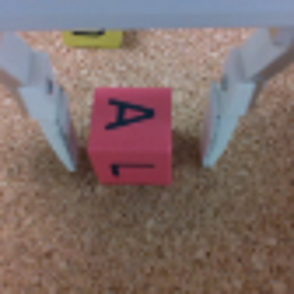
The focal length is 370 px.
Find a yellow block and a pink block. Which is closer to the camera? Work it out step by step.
Yellow block: at (92, 40), depth ≈ 22.4 cm
Pink block: at (131, 141), depth ≈ 16.0 cm
Compare the depths: 16.0 < 22.4
Answer: pink block
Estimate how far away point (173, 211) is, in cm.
17.3
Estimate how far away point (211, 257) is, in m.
0.162
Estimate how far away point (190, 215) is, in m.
0.172
